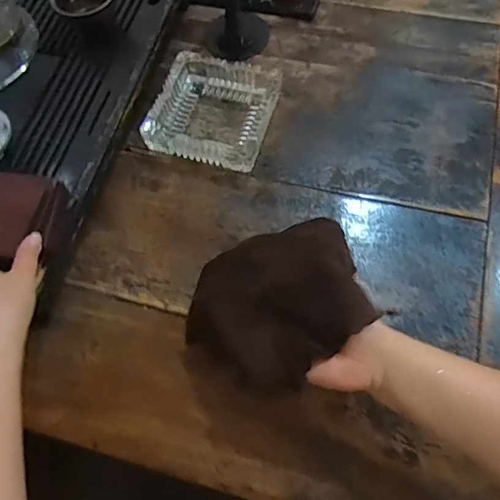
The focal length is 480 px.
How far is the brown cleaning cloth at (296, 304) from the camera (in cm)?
43.8
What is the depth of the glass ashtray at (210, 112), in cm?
64.2
